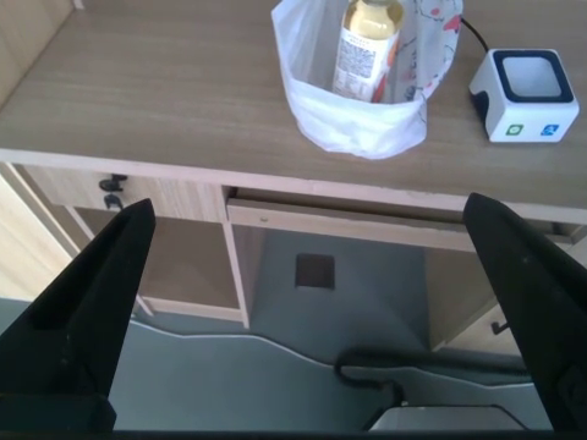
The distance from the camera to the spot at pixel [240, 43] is 0.626 m.
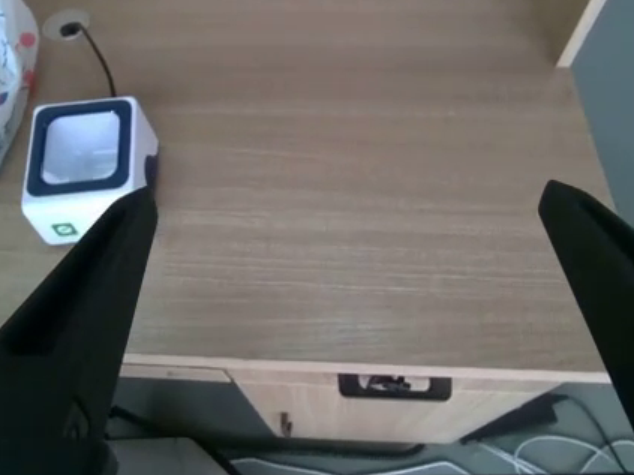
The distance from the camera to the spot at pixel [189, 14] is 0.591 m.
